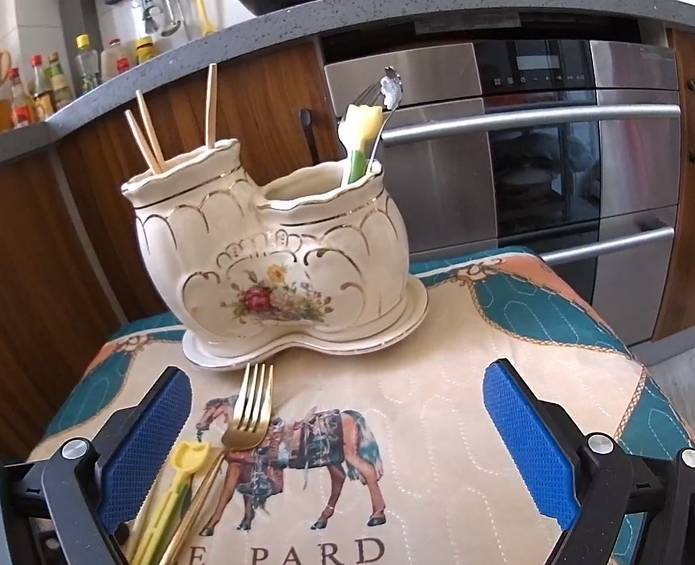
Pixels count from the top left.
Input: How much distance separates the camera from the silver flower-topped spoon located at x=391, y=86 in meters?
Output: 0.212
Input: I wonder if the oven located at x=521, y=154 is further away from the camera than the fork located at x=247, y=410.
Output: yep
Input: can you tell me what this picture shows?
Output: a gripper with blue pads is over a cloth printed with a horse, where a gold fork and other utensils lie in front of a floral cream ceramic holder with chopsticks and utensils in it.
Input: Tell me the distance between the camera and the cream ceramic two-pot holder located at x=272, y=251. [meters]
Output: 0.209
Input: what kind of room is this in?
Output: a kitchen
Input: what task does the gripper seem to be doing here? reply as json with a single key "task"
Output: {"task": "sorting utensils into a ceramic holder"}
